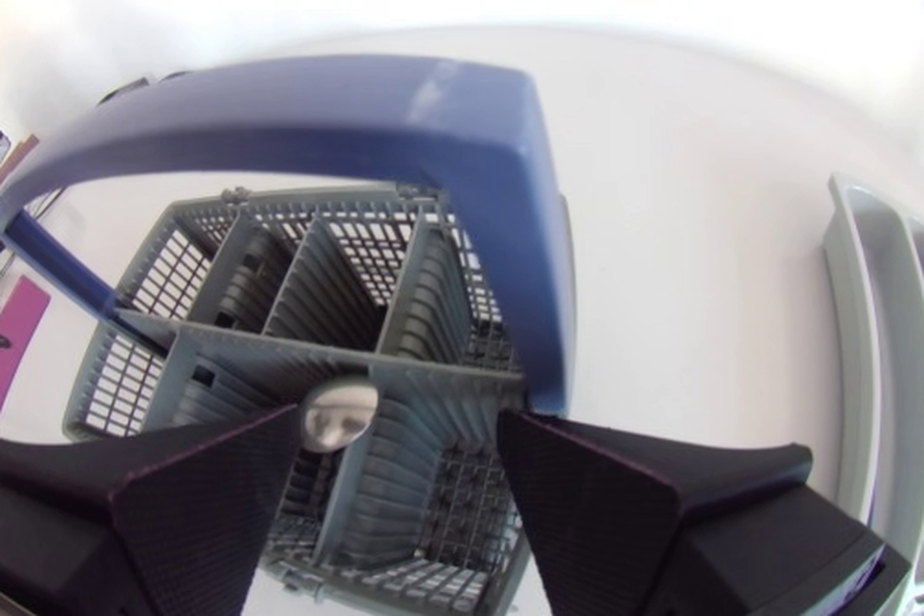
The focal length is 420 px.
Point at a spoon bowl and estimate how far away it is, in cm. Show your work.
Location: (334, 413)
Edge pixels: (328, 382), (349, 445)
Apparent span = sqrt((349 - 328)**2 + (445 - 382)**2) = 66 px
Actual span ~ 2.4 cm
Depth = focal length * actual span / apparent span = 420 * 2.4 / 66 = 15.3 cm
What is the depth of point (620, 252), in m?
0.254
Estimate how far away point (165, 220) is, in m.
0.221
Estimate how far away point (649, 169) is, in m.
0.282
